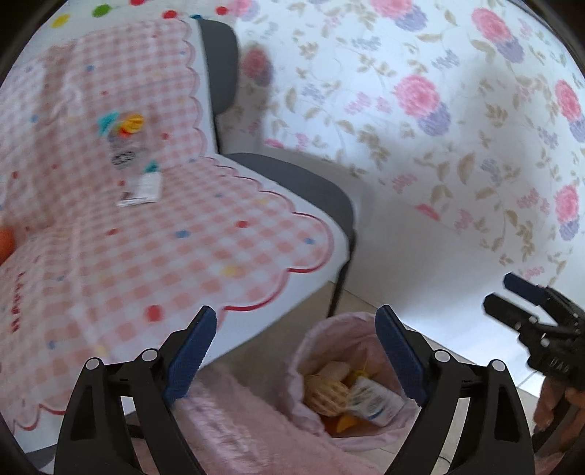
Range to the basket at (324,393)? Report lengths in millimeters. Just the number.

348

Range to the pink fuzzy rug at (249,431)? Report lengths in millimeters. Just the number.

184

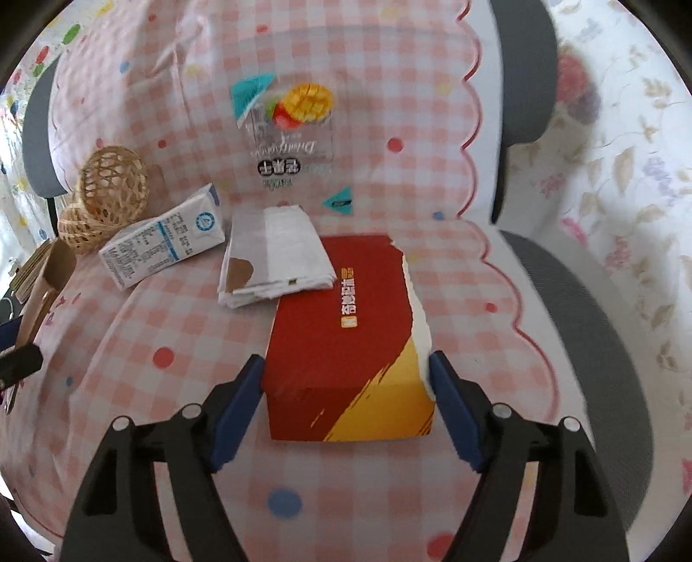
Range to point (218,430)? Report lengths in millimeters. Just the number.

64

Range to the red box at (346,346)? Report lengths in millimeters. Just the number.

118

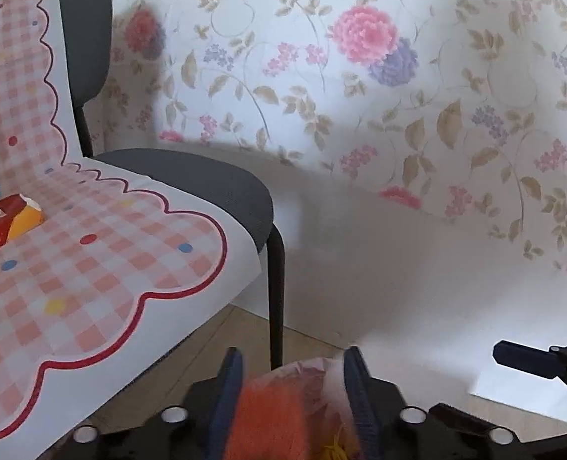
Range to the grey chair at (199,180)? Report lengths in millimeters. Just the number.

304

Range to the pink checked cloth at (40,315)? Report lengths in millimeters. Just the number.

135

